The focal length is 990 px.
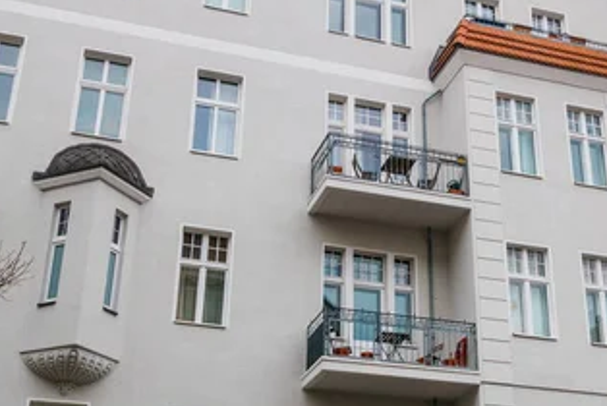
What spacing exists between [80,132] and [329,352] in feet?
19.3

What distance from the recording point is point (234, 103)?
18977 mm

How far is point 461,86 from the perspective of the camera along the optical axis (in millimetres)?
19137

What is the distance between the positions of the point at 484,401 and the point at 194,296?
5175 mm

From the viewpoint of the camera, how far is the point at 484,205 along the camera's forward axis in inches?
710

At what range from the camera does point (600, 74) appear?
19.7 metres

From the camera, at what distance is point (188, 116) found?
60.3 feet

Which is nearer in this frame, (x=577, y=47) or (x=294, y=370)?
(x=294, y=370)

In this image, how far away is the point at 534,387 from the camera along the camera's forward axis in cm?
1689

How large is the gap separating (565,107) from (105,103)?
29.2 feet

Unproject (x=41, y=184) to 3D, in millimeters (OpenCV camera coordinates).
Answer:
(-4299, -321, 16888)

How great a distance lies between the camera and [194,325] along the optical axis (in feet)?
55.1

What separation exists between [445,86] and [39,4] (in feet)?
26.0

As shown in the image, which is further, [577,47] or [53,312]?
[577,47]

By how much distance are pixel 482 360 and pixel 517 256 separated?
2330mm

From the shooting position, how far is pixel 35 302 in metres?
16.1

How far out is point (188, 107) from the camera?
1848cm

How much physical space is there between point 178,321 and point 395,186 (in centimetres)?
437

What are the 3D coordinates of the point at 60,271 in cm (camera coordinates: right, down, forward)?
(-379, 106, 1614)

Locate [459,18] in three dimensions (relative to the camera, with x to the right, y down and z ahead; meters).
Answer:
(3.37, -4.00, 21.14)
